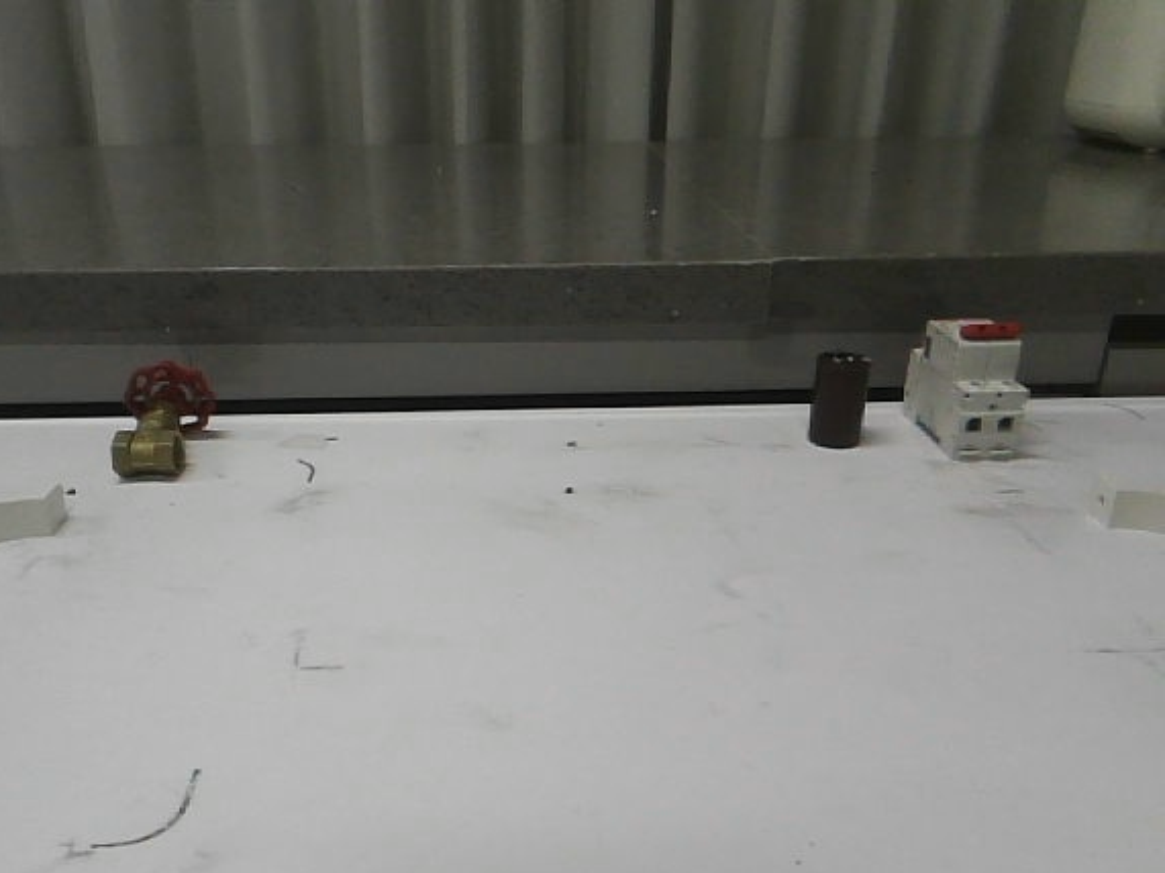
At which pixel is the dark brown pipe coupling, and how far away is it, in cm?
(839, 400), 57.7 cm
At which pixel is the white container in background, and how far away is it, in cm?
(1115, 82), 101.4 cm
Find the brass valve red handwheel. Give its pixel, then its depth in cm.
(162, 392), 60.2 cm
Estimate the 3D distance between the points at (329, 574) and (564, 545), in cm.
11.5
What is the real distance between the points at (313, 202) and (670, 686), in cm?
103.7
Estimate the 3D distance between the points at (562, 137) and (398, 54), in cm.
21.9
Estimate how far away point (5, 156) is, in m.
1.236
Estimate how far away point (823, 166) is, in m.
1.287
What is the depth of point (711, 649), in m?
0.411
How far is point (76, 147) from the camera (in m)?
1.264
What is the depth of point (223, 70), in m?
1.257
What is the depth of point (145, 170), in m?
1.221
